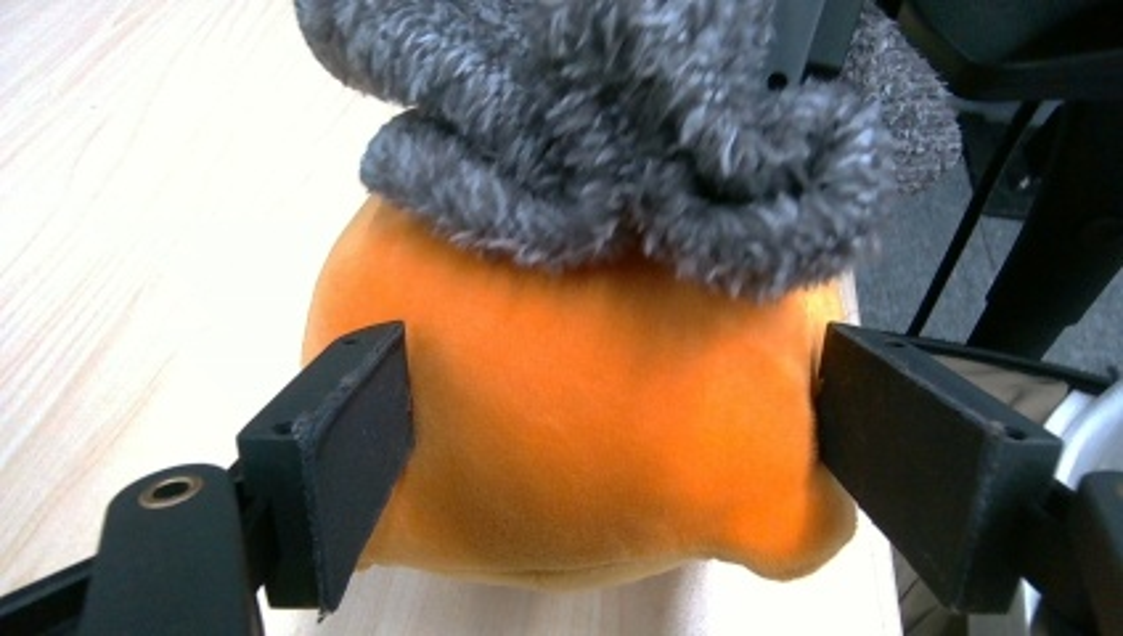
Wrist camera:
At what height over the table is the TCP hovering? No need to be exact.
I'd estimate 9 cm.
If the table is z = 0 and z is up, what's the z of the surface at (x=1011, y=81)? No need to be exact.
It's 3 cm up.
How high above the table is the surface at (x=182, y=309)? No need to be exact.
Its height is 0 cm.
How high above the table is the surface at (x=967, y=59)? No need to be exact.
Its height is 4 cm.
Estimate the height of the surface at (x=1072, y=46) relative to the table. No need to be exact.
Its height is 4 cm.
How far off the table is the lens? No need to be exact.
The camera is at 18 cm.
